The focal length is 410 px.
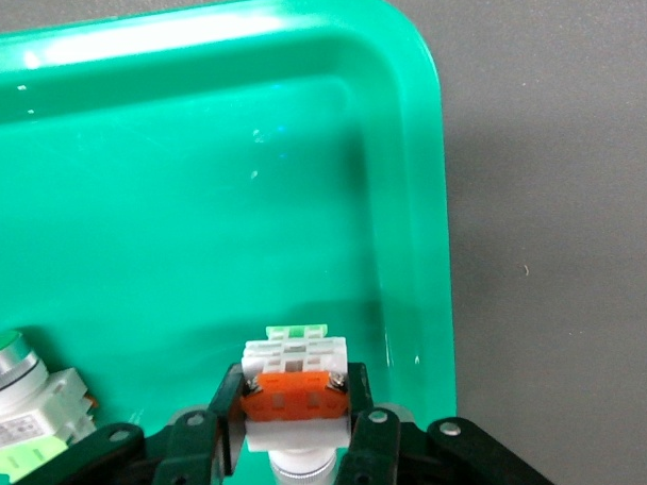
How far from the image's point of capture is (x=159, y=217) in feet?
0.586

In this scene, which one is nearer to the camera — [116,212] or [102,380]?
[116,212]

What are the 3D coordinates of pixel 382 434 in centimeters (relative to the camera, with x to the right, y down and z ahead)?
(1.6, 5.1, 10.8)

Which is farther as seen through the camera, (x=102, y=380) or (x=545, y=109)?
(x=102, y=380)

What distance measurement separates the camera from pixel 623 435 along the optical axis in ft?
0.768

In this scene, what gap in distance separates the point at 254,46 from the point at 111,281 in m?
0.122

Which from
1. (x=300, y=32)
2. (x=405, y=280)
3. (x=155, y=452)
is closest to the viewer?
(x=155, y=452)

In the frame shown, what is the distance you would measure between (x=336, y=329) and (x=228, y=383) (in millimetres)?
70

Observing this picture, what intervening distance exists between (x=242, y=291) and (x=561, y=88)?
16.3 cm

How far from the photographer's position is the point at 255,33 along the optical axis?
0.132 m

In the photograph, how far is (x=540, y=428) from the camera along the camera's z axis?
0.752 ft

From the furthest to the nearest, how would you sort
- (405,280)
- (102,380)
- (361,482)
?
(102,380), (405,280), (361,482)

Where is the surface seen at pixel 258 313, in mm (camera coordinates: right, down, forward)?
(-31, 34, 195)

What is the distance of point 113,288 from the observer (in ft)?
0.618

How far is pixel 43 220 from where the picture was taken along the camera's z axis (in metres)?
0.177

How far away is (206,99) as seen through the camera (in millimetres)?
164

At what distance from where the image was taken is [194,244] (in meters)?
0.183

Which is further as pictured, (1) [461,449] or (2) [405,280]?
(2) [405,280]

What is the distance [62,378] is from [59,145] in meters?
0.109

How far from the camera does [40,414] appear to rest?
178 millimetres

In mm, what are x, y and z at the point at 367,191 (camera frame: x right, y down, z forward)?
(19, -21, 176)

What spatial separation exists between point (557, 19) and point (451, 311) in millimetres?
122

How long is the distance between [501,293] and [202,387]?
15.6 cm
